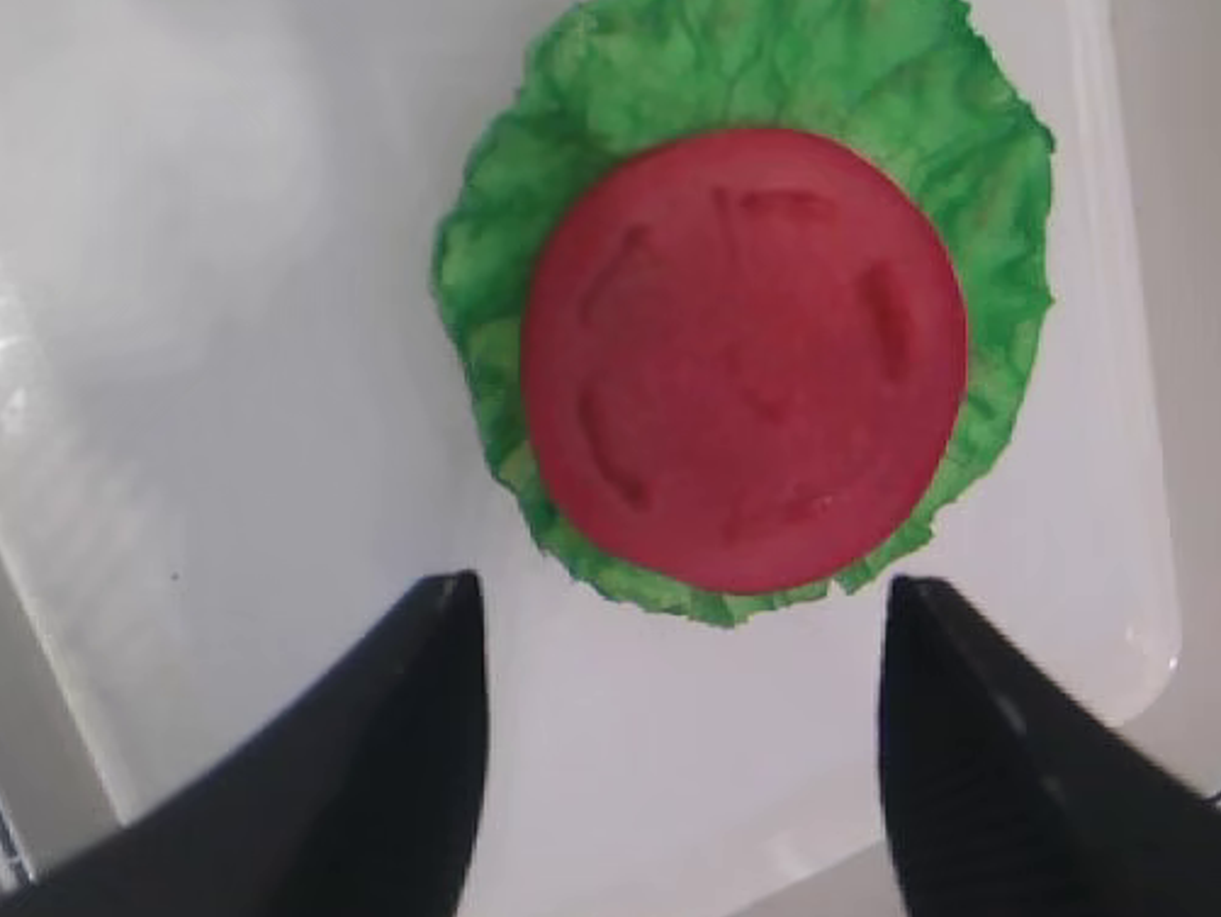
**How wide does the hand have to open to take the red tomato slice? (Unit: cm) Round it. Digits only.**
8

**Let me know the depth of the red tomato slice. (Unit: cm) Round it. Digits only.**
20

